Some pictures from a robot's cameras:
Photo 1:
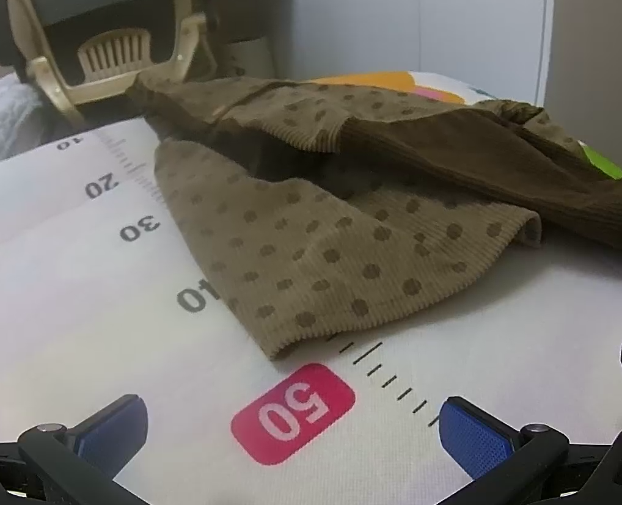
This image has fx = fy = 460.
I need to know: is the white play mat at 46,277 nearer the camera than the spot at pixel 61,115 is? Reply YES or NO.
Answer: YES
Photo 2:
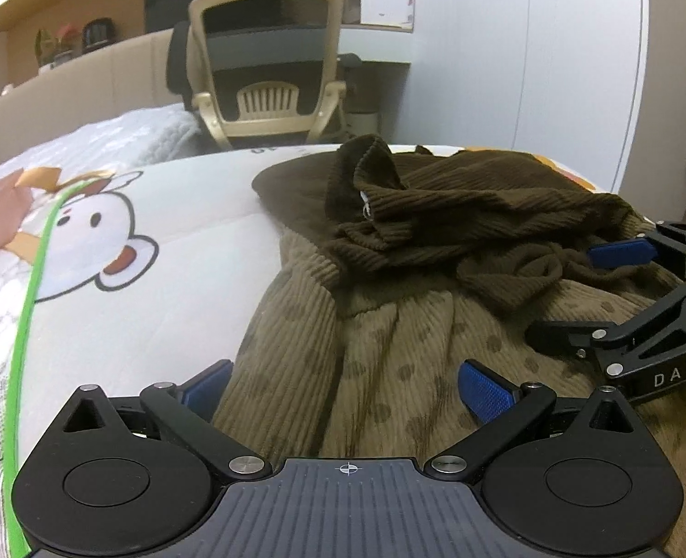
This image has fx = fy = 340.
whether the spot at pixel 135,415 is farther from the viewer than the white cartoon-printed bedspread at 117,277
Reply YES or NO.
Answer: NO
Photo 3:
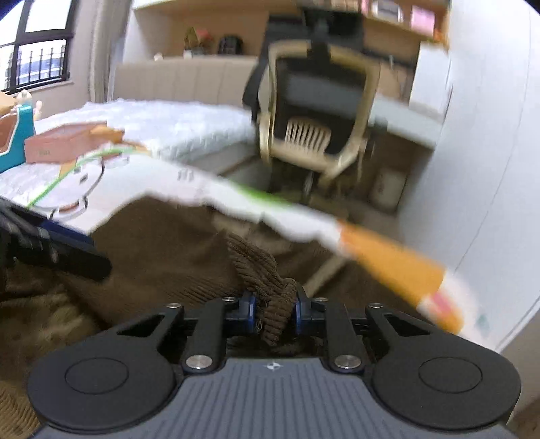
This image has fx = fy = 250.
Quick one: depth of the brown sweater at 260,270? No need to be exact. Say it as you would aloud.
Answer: six inches
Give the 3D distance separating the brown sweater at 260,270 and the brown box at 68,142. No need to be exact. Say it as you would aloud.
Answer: twenty-three inches
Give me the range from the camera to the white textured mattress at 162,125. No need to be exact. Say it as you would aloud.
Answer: twenty-six inches
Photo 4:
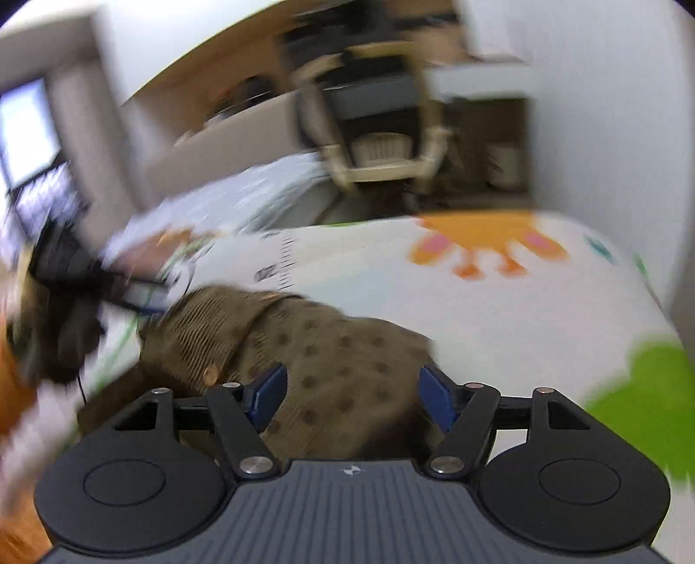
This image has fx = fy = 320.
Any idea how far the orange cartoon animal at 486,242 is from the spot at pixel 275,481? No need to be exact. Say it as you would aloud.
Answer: fourteen inches
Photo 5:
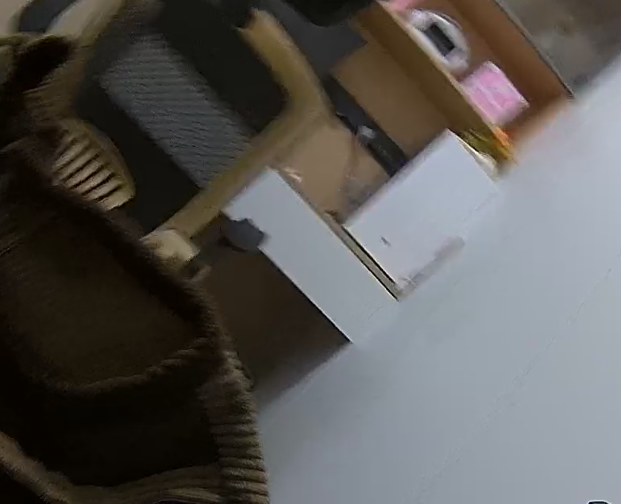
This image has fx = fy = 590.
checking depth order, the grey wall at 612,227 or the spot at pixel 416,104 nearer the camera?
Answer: the grey wall at 612,227
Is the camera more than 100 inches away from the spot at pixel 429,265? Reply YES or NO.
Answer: NO
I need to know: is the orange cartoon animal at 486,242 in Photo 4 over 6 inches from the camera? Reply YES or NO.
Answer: YES
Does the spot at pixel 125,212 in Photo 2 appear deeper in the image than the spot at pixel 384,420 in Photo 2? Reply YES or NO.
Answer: YES
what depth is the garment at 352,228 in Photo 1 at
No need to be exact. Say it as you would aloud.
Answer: ten inches
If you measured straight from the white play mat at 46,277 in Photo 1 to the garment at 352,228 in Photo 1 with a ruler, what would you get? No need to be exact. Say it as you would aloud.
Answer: nine inches
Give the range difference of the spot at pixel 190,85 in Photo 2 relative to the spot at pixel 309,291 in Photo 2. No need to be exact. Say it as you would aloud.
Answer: twenty-nine inches
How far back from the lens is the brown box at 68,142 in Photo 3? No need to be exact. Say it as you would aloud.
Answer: sixteen inches
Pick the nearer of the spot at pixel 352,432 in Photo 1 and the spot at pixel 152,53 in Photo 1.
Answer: the spot at pixel 352,432 in Photo 1
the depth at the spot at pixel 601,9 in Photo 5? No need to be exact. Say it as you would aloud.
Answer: seventy inches
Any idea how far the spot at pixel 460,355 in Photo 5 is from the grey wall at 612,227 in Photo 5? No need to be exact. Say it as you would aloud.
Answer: thirteen inches
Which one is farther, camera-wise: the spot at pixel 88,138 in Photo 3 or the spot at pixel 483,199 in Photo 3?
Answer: the spot at pixel 483,199 in Photo 3
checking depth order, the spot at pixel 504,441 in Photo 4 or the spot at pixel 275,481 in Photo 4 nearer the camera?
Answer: the spot at pixel 275,481 in Photo 4
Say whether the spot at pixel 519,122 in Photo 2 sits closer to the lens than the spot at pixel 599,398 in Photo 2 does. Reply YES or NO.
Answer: NO
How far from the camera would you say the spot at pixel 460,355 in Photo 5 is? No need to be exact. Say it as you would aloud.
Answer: thirty-six inches
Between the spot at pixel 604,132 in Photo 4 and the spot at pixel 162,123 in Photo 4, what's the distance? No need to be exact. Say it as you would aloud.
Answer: one hundred inches
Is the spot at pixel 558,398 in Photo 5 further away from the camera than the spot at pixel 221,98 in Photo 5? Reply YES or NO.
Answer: NO
